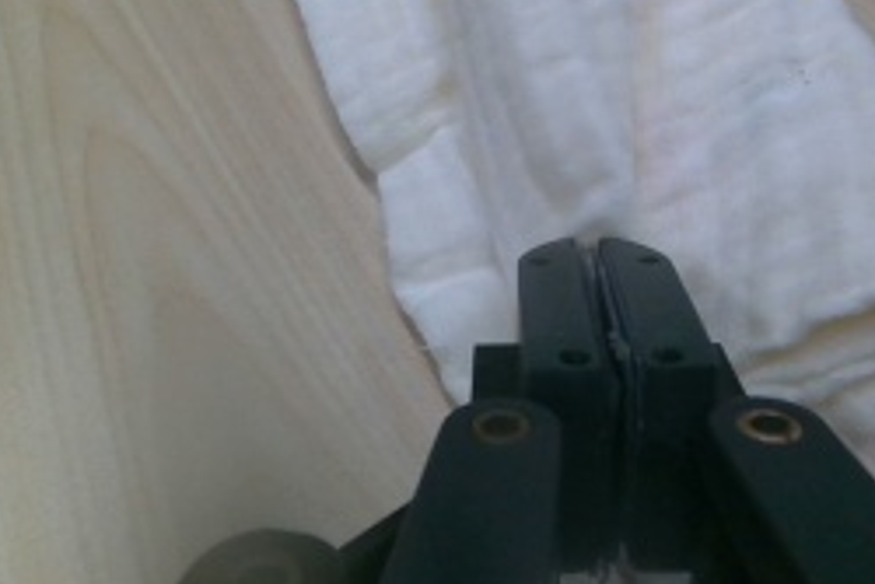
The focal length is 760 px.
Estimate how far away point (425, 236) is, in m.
0.109
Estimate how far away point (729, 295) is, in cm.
9.3
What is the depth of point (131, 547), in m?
0.112
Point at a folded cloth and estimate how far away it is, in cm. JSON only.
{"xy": [656, 64], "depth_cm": 11.0}
